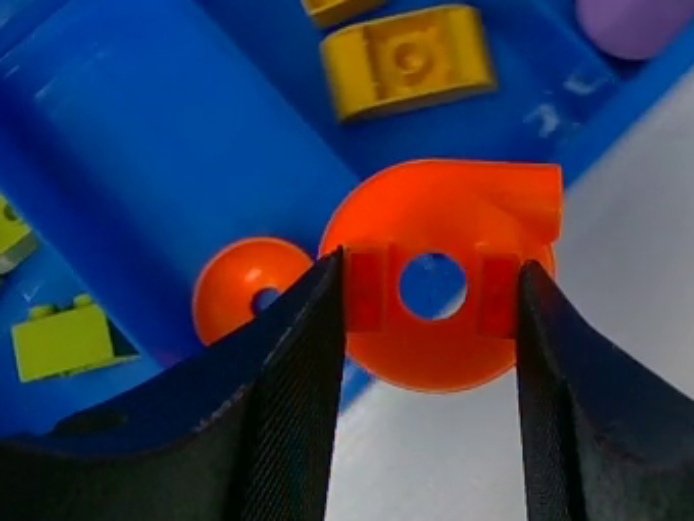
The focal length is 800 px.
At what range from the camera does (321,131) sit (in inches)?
12.17

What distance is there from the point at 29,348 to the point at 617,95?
0.682ft

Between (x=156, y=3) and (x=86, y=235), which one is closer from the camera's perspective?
(x=86, y=235)

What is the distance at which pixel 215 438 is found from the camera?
75 millimetres

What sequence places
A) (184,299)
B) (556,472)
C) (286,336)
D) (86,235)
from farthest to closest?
(184,299) > (86,235) > (286,336) > (556,472)

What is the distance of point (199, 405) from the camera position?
0.278 feet

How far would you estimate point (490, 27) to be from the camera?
30.1 centimetres

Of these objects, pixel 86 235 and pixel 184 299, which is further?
pixel 184 299

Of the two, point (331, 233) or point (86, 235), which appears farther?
point (86, 235)

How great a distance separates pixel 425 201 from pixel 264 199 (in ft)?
0.547

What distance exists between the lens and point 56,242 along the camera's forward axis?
0.265 m

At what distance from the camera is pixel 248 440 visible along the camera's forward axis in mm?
84

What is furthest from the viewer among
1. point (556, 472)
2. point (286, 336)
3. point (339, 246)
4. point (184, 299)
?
point (184, 299)

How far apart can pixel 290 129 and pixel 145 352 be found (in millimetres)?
103

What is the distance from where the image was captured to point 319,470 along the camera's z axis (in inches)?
4.83

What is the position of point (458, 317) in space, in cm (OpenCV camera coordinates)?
(2.1, 1.0, 14.8)

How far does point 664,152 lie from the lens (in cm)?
30.0

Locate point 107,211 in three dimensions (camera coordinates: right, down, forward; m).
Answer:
(-0.089, -0.019, 0.316)

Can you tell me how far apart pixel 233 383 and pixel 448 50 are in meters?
0.222

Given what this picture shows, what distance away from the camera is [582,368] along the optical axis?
0.091m

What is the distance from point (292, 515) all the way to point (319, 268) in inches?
1.77

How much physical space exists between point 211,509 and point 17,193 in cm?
22.1

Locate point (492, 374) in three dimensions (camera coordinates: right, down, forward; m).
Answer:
(0.028, 0.022, 0.156)
